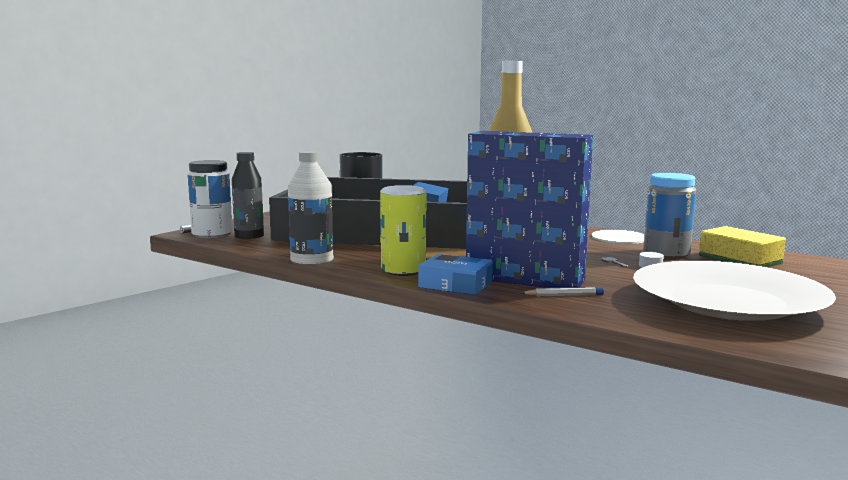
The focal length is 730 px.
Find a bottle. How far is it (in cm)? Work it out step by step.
Position in the image: (310, 212)
Edge pixels: (308, 151), (311, 263)
Apparent size = sqrt((311 - 308)^2 + (263 - 151)^2) = 112 px
Real size: about 16.9 cm
Depth = focal length * real size / apparent size = 730 * 16.9 / 112 = 110.2 cm
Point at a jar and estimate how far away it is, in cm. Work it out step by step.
Position in the image: (670, 215)
Edge pixels: (646, 214), (693, 217)
Apparent size = sqrt((693 - 646)^2 + (217 - 214)^2) = 47 px
Real size: about 7.0 cm
Depth = focal length * real size / apparent size = 730 * 7.0 / 47 = 108.7 cm
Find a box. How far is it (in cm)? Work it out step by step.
Position in the image: (455, 274)
Edge pixels: (418, 270), (491, 278)
Apparent size = sqrt((491 - 418)^2 + (278 - 270)^2) = 73 px
Real size: about 10.0 cm
Depth = focal length * real size / apparent size = 730 * 10.0 / 73 = 100.0 cm
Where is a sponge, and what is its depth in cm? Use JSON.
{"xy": [742, 246], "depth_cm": 110.6}
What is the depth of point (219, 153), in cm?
389.3
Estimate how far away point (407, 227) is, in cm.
102.9
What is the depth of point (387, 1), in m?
4.564
